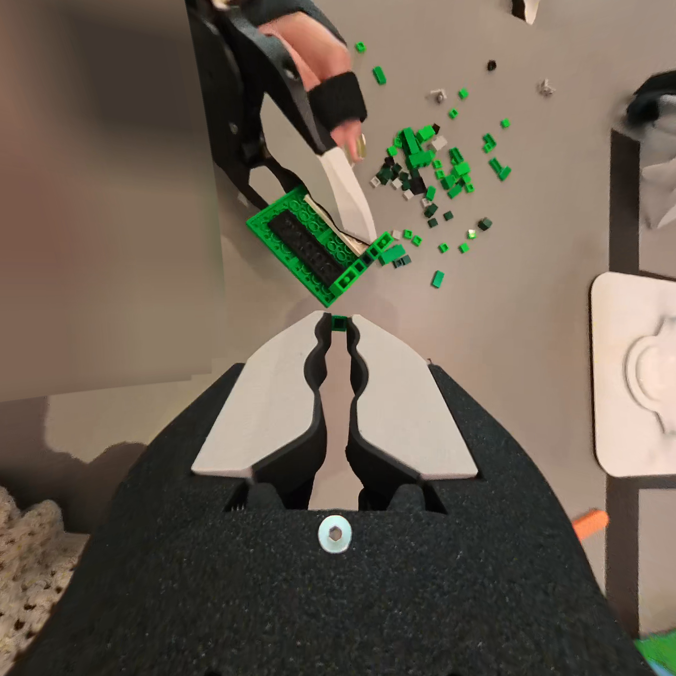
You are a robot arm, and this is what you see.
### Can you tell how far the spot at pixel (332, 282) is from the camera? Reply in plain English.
Estimated at 6.5 inches.

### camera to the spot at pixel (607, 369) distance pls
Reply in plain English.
12.5 inches, roughly.

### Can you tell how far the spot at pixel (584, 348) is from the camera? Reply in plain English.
Around 12.5 inches.

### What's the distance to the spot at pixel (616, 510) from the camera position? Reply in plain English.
The depth is 12.2 inches.

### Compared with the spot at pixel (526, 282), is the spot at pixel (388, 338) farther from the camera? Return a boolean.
False

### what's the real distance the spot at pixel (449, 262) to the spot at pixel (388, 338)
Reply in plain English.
Just about 8.5 inches.

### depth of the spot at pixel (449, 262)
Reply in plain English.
About 11.3 inches.

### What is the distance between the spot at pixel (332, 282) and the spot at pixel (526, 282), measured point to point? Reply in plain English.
That's roughly 9.9 inches.

